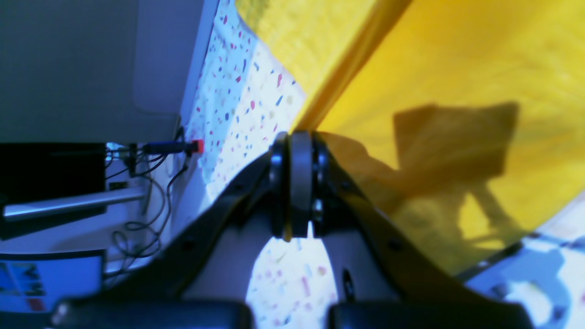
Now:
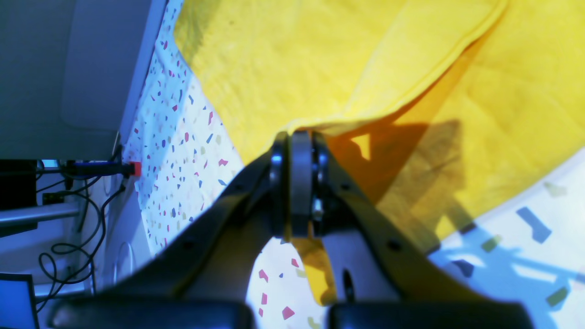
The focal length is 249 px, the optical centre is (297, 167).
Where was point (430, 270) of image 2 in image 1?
on the gripper
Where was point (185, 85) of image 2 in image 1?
[250, 53]
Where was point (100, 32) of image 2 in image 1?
[163, 16]
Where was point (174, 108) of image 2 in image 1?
[238, 79]
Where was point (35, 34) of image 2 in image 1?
[110, 21]
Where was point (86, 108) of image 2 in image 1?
[152, 91]
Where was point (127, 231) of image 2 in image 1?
[192, 206]
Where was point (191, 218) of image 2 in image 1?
hidden
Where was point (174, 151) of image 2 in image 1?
[239, 122]
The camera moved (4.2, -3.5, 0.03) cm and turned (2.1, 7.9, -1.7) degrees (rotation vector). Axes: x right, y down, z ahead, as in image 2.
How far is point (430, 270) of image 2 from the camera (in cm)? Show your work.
In image 1: it moves with the camera, so can't triangulate
Estimated depth ≈ 5.7 cm
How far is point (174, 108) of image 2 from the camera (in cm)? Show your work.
In image 1: (238, 79)
Lens distortion: small
With the camera's turn undone = (238, 79) rotated by (-2.1, -7.9, 1.7) degrees = (204, 83)
Disparity in x = 204 − 174 = 30 px
Pixels from centre = 204 − 297 = -93 px
Depth = (focal length × move right − pixels from centre × move ahead) ÷ disparity = (249 × 4.2 − (-93) × 0.03) ÷ 30 = (1045.8 − (-2.79)) ÷ 30 = 1048.59 ÷ 30 = 35.0 cm
